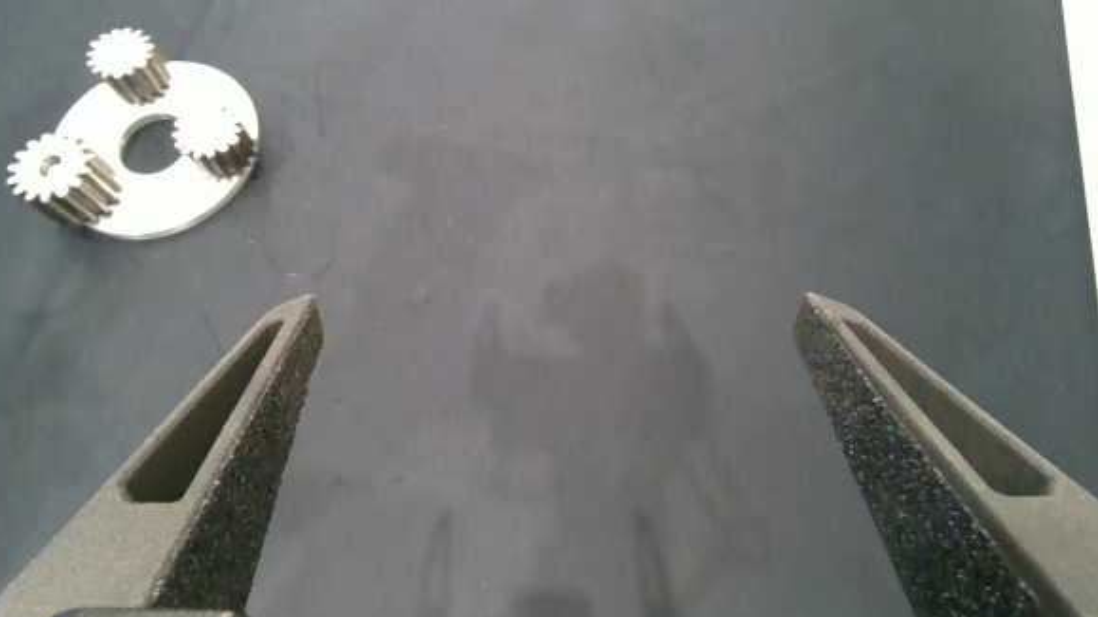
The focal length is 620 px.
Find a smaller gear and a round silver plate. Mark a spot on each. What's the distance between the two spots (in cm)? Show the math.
Smaller gear: at (61, 177), depth ~ 36.0 cm
Round silver plate: at (171, 198), depth ~ 39.0 cm
Difference in the image plane ~ 5.0 cm
Depth difference = 39.0 - 36.0 = 3.0 cm
Straight-line distance = sqrt(difference in the image plane**2 + depth difference**2) = sqrt(5.0**2 + 3.0**2) = 5.8 cm
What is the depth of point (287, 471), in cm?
33.7
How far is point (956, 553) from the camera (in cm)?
7.8
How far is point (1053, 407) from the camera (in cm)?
33.4
